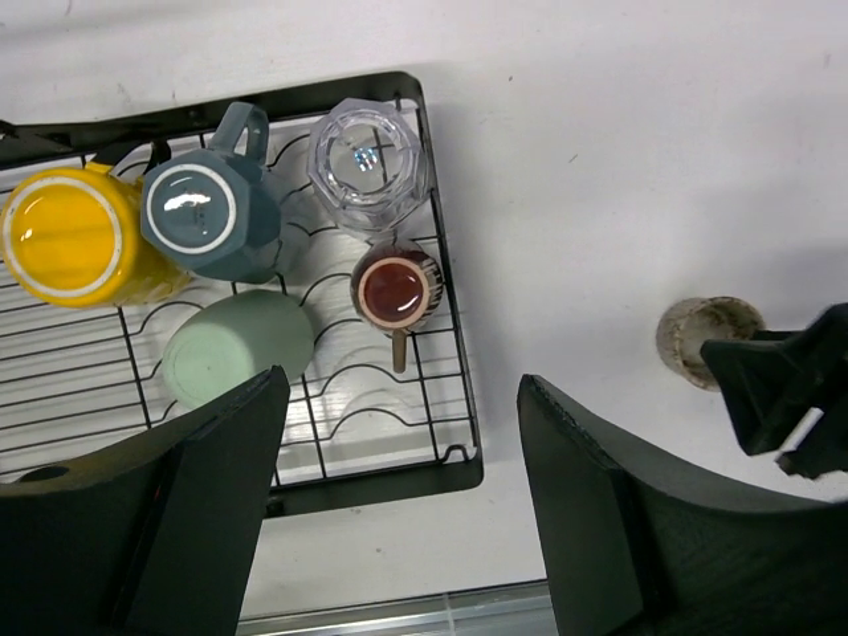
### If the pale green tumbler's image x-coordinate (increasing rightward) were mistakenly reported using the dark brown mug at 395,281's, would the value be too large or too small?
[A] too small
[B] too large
B

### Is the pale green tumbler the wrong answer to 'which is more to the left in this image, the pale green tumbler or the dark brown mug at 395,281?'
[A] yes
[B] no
B

